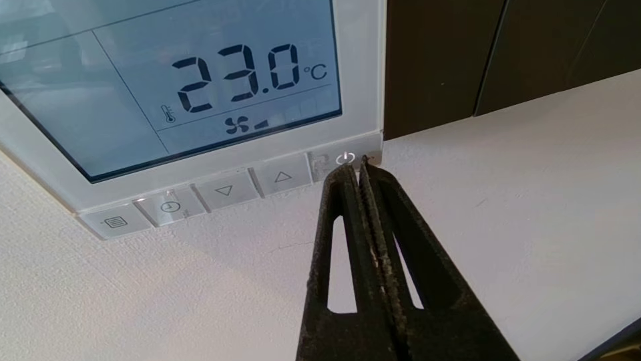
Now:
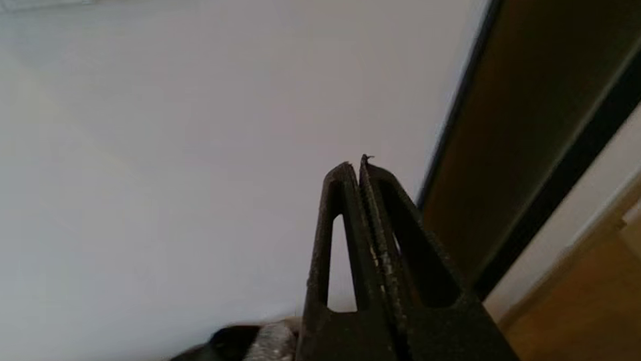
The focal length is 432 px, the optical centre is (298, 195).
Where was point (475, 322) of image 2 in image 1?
on the gripper
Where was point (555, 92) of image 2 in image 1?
out of view
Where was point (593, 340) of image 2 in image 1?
out of view
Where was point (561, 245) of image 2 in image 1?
out of view
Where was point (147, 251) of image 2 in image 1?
out of view
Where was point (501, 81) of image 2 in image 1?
out of view
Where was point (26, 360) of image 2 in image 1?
out of view
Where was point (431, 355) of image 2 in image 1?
on the gripper
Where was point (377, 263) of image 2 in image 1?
on the gripper
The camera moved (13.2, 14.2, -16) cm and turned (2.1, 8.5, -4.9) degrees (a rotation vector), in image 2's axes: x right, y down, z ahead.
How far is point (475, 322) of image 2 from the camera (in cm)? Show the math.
In image 1: it moves with the camera, so can't triangulate
Depth ≈ 7.8 cm
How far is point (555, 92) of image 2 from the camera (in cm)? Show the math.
In image 1: out of view, so can't triangulate
Depth ≈ 55.4 cm
